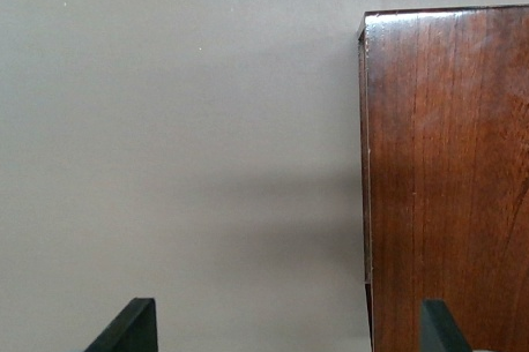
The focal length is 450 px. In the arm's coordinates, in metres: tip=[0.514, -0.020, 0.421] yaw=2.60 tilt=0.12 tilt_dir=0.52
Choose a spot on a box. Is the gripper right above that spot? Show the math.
Box: at (522, 187)
Where the gripper would land: (329, 129)
Gap right in the picture: about 0.169 m
Gap up in the picture: about -0.017 m
Picture right, in the arm's axes = (cos(yaw), sin(yaw)) = (cos(2.60), sin(2.60)) = (-0.857, 0.516)
Picture up, in the arm's axes = (-sin(yaw), cos(yaw)) = (-0.516, -0.857)
Move = gap right * picture right + gap up * picture up = 0.169 * (-0.857, 0.516) + (-0.017) * (-0.516, -0.857) = (-0.136, 0.102) m
New position = tip + move = (0.514, -0.020) + (-0.136, 0.102) = (0.378, 0.082) m
Length of the move = sqrt((-0.136)^2 + 0.102^2) = 0.170 m
Lined up (within 0.02 m)? 0.170 >= 0.02, so no
